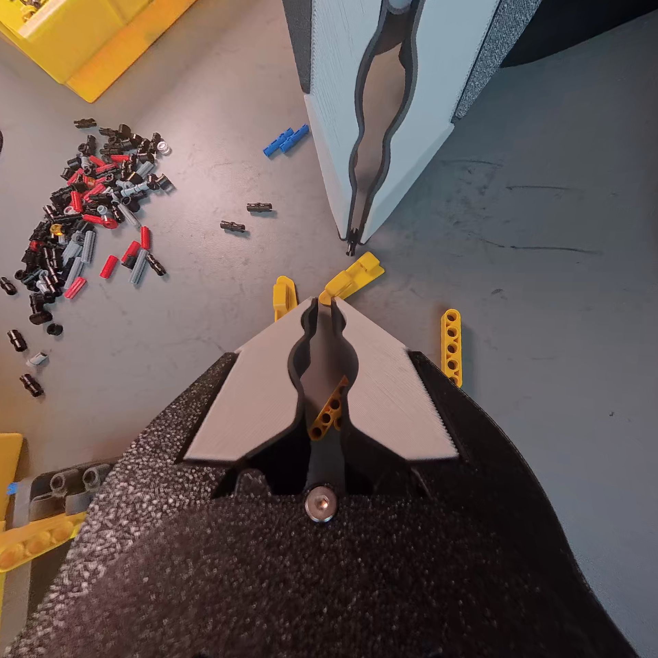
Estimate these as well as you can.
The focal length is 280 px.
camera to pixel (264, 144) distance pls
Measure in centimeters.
about 19.1cm

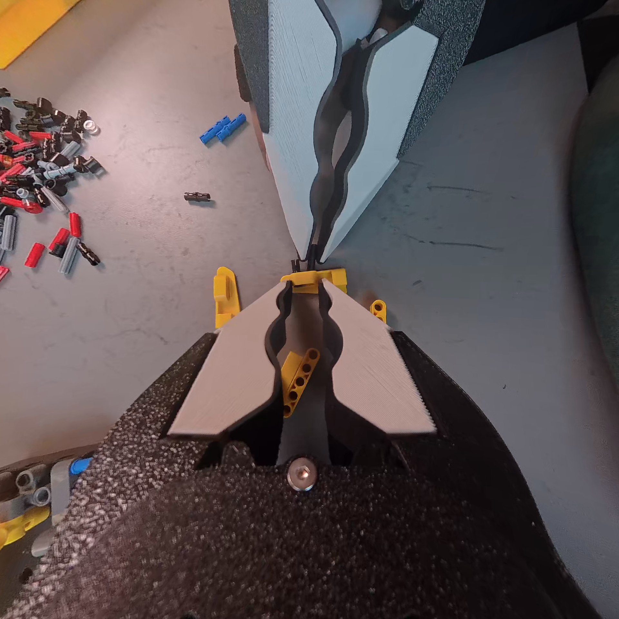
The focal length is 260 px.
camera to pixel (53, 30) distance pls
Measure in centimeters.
about 20.0cm

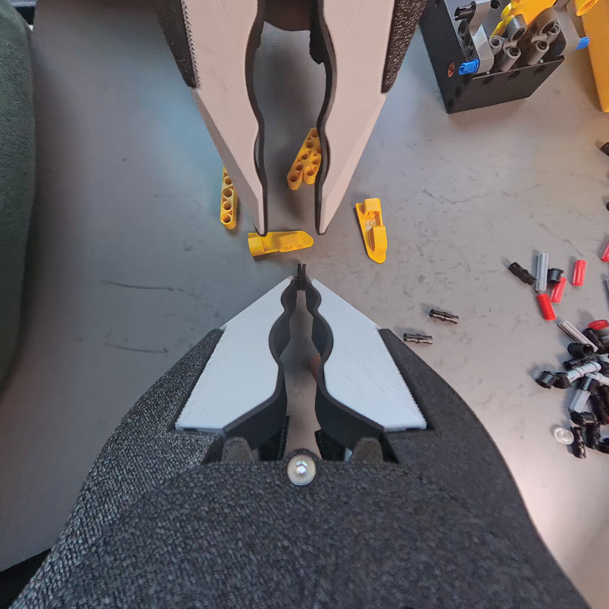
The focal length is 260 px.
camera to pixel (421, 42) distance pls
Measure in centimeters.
about 17.6cm

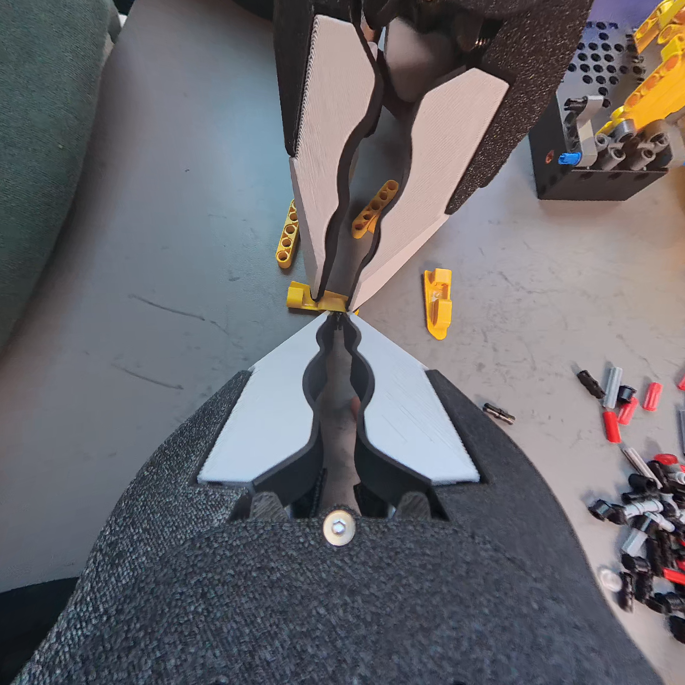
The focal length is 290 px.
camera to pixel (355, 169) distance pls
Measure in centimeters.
about 17.5cm

